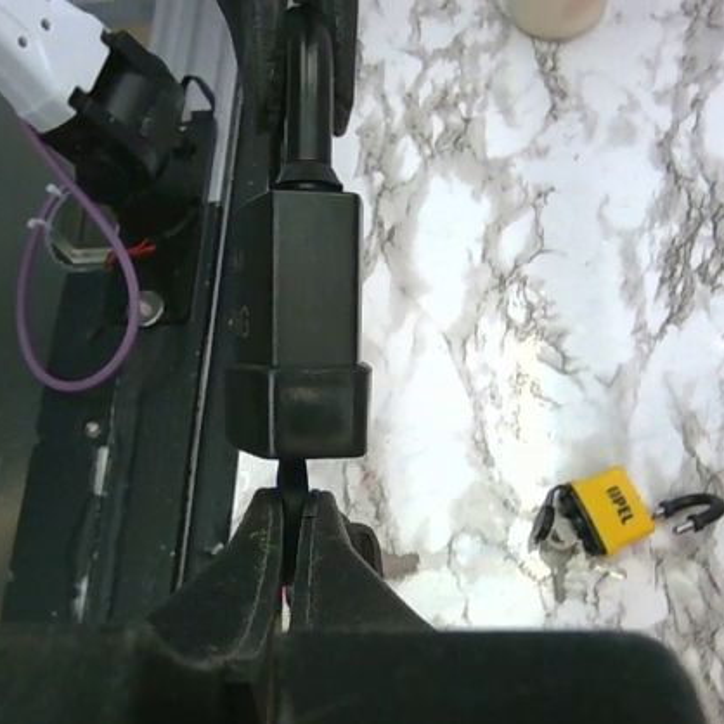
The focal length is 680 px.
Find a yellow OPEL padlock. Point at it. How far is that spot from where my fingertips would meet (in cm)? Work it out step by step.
Where the fingertips would meet: at (298, 509), depth: about 14.9 cm
Yellow OPEL padlock: at (605, 510), depth: about 39.6 cm
Forward = object depth - fingertip depth = 39.6 - 14.9 = 24.7 cm
Right of the fingertips: about 16.9 cm
Down from the fingertips: about 3.3 cm
Straight-line distance = sqrt(forward^2 + right^2 + down^2) = sqrt(24.7^2 + 16.9^2 + 3.3^2) = 30.1 cm
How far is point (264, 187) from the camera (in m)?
0.555
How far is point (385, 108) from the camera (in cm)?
55.3
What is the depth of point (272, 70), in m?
0.135
